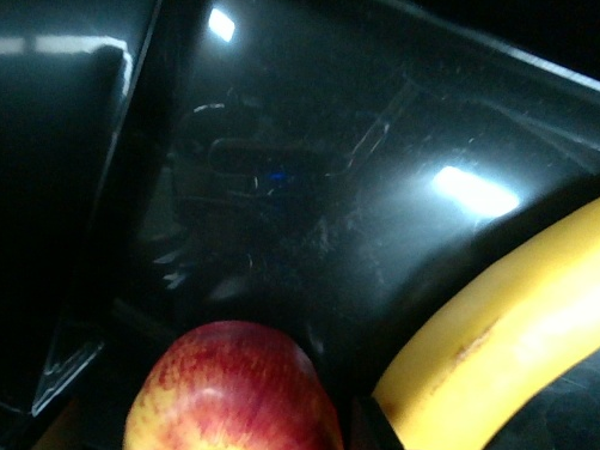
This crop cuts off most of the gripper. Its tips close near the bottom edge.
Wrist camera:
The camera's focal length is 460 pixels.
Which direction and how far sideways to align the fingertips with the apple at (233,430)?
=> 0.7cm to the right
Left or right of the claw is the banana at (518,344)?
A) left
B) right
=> B
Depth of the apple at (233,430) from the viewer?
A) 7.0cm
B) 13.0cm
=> B
